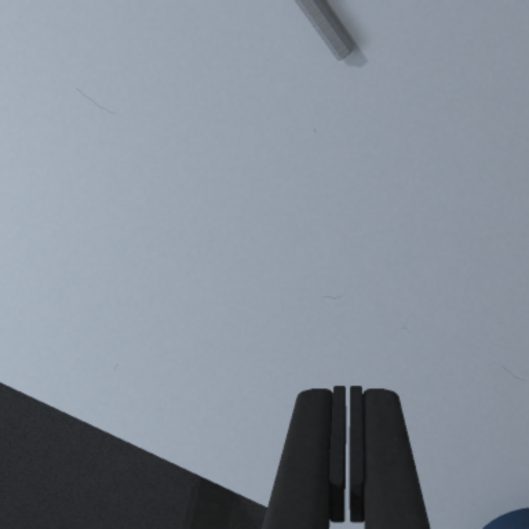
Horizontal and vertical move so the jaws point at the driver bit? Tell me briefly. Shift it 1.3 centimeters left and 4.8 centimeters up.
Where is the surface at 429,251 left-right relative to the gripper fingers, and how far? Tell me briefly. Just about 4.7 centimeters right.
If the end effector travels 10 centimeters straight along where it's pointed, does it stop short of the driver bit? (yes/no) Yes.
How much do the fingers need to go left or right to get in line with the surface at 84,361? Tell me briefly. Approximately 17.0 centimeters left.
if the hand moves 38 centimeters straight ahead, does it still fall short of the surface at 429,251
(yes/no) No.
